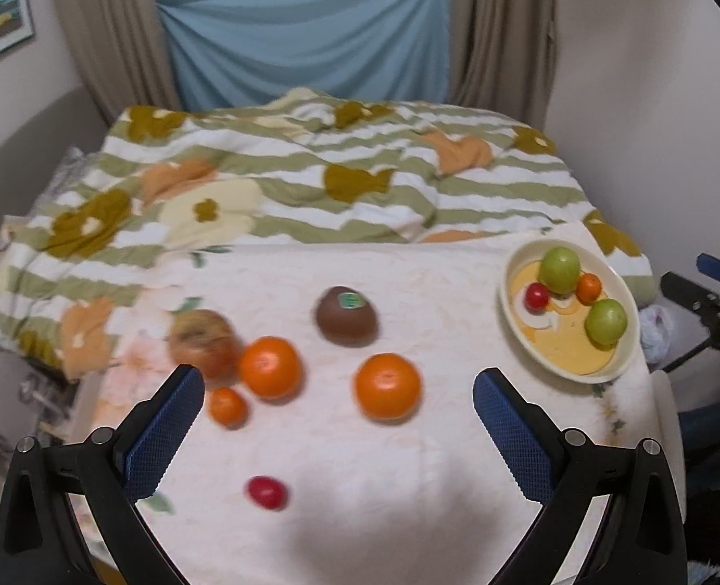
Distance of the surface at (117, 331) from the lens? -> 53.6 cm
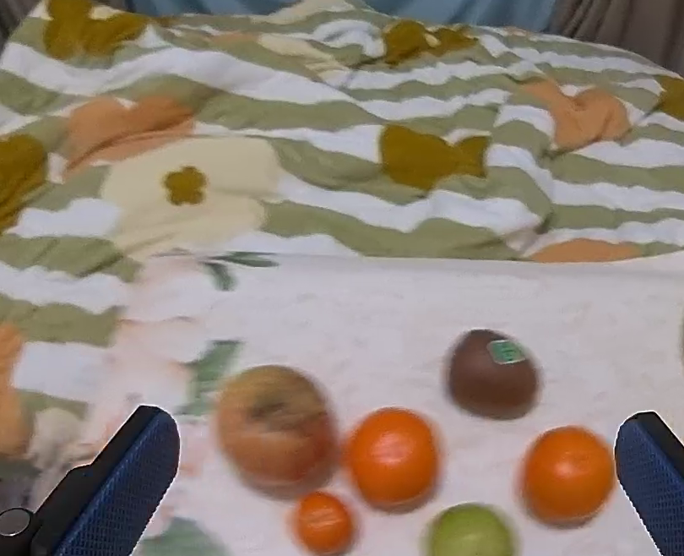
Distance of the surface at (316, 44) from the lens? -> 102.3 cm
